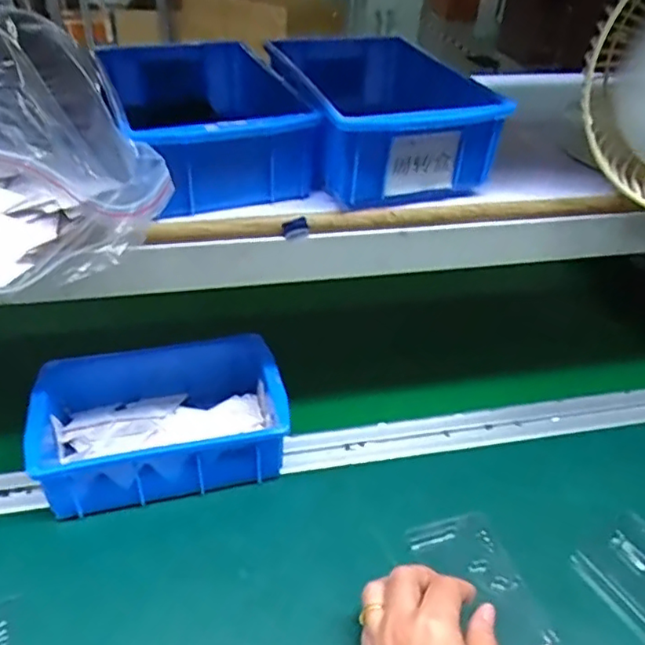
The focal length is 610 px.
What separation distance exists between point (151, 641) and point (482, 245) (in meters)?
0.371

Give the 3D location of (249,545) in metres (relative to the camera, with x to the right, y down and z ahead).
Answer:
(-0.057, 0.175, 0.481)

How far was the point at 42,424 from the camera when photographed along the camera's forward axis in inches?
19.58

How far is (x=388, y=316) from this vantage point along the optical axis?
802 mm

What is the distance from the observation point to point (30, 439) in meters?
0.475

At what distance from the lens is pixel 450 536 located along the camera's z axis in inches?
19.00

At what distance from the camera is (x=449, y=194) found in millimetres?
448

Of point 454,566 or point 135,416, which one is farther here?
point 135,416

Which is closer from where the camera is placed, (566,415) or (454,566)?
(454,566)

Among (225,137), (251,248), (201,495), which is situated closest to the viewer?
(225,137)

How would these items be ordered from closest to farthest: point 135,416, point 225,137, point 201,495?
point 225,137
point 201,495
point 135,416

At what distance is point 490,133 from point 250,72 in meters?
0.235

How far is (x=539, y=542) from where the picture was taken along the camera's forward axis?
1.589 feet

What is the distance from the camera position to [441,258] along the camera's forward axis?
473mm

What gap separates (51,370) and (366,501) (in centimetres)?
29.9

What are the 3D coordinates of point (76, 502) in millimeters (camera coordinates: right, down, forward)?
(-192, 141, 479)

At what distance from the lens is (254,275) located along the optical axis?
0.457 metres

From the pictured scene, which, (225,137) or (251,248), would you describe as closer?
(225,137)

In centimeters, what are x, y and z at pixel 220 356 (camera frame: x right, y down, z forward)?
(-9.8, 3.3, 59.1)

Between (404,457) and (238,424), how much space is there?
151mm

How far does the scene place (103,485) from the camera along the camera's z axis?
1.562 feet

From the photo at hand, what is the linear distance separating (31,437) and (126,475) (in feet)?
0.261

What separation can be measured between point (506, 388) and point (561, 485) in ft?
0.434
